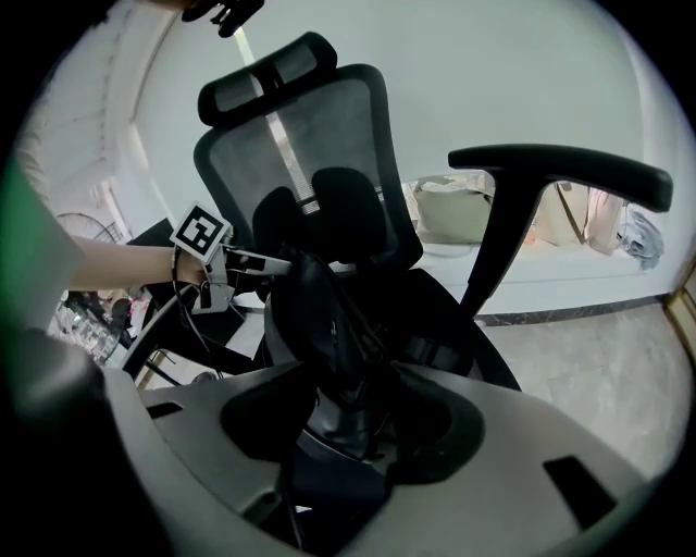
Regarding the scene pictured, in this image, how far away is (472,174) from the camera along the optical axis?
0.416 meters

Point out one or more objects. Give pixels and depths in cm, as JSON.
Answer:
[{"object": "backrest", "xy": [336, 131], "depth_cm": 27.2}]

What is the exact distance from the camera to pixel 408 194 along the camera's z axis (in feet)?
1.761

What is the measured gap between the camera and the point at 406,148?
43.1 cm

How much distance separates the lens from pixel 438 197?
44.9cm

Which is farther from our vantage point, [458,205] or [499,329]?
[499,329]

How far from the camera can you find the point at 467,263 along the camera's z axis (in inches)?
18.21

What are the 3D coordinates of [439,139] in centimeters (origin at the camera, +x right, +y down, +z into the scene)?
(26.8, -44.1, 37.9)

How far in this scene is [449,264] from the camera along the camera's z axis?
0.485m

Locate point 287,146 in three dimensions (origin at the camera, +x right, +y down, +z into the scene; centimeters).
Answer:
(-14.3, -30.0, 28.8)

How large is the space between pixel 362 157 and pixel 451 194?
30.8 centimetres

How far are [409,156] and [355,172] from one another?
0.288m

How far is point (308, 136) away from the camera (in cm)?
28.0

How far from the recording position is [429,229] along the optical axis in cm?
53.2

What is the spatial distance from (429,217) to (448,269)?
187 mm

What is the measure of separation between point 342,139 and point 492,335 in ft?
3.370
